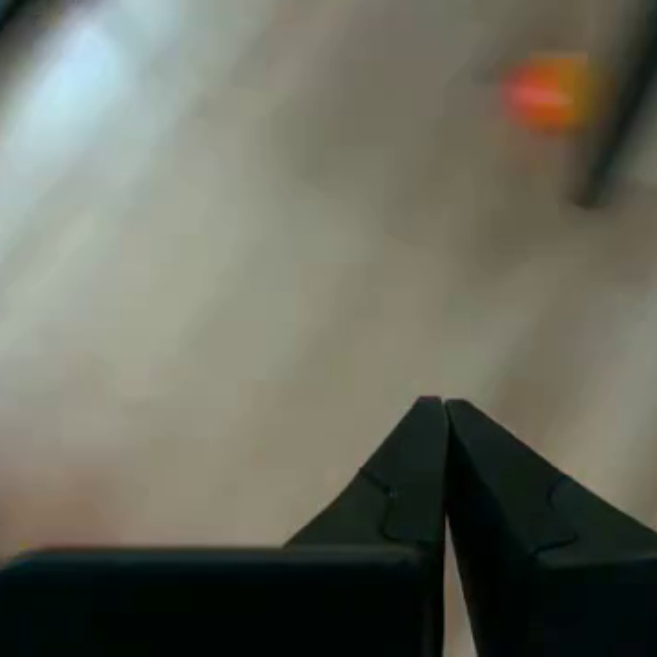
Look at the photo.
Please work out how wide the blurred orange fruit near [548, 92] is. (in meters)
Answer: 0.042 m or so.
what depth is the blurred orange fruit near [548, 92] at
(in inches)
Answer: The camera is 10.4 in from the blurred orange fruit near [548, 92].
